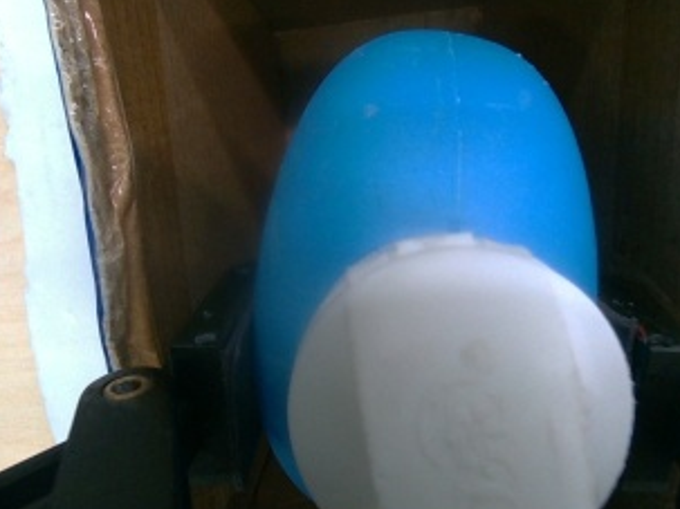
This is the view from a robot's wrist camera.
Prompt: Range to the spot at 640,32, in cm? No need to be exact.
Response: 9 cm

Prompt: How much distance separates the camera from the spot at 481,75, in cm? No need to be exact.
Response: 6 cm

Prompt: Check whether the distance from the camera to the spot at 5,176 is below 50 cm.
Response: Yes

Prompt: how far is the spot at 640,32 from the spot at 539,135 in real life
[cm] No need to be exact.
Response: 5 cm

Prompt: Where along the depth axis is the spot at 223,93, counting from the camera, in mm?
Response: 121 mm

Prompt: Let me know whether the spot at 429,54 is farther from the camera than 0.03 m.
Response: Yes

